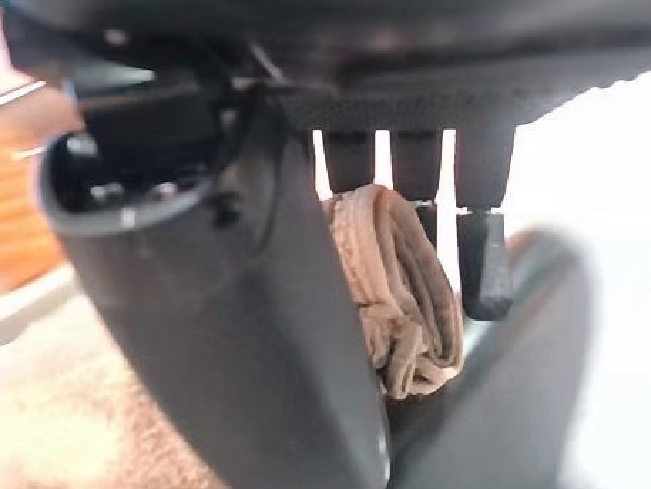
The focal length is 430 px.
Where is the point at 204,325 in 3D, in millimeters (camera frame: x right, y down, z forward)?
(-17, 12, 65)

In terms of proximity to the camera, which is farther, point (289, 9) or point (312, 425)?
point (312, 425)

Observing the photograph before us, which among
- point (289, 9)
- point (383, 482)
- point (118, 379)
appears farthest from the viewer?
point (118, 379)

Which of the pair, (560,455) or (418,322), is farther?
(560,455)

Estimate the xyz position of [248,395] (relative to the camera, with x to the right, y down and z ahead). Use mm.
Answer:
(-13, 25, 73)

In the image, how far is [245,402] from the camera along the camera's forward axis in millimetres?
74

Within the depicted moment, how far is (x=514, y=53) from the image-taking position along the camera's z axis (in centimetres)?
5.0

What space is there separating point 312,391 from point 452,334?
0.188 ft

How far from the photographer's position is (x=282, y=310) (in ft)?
0.21

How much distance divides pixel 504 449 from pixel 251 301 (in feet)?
0.46

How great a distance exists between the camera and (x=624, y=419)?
0.17 m

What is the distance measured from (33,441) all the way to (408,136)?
151 millimetres

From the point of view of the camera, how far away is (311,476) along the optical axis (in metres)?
0.09

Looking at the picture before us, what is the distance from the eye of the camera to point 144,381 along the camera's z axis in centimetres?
7.3

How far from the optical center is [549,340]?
0.569 ft

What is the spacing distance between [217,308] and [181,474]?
9.7 cm

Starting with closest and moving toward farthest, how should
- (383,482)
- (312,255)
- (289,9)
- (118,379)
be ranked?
(289,9) → (312,255) → (383,482) → (118,379)

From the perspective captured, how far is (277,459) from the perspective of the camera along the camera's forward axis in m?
0.08

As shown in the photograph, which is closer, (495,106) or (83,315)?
(495,106)

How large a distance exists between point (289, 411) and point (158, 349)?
0.02m

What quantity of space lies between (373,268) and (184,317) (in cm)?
4.9

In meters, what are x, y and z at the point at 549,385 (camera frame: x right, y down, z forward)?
(0.094, 0.059, 0.171)

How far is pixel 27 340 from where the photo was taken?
0.560ft
